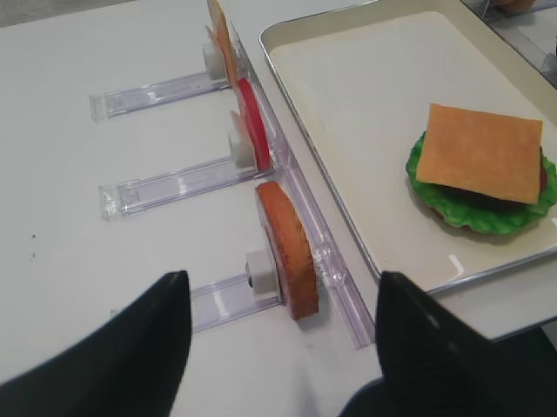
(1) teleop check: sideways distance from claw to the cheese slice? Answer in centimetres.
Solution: right: 16.7
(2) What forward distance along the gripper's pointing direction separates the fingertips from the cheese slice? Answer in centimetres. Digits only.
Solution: 23.2
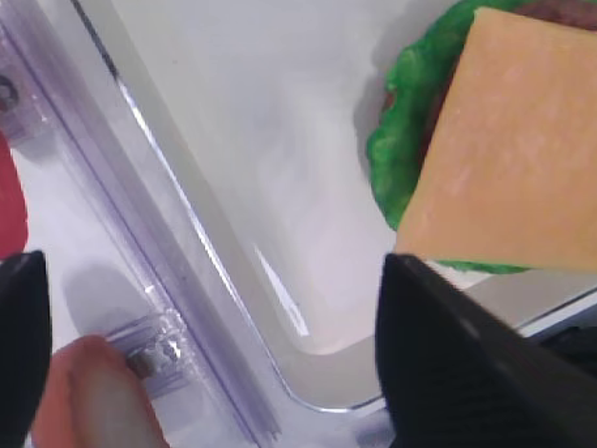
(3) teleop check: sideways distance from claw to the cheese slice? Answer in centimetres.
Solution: right: 10.3
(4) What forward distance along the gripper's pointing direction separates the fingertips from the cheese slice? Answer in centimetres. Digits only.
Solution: 8.8
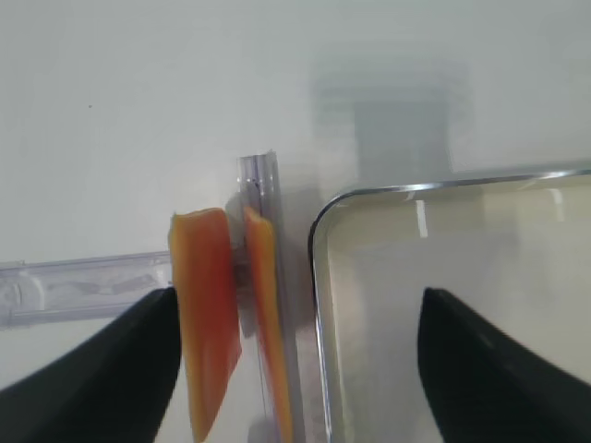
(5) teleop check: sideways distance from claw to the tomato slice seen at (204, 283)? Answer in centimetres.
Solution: left: 3.8
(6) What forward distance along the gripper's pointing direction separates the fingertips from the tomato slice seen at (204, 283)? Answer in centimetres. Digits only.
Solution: 5.8
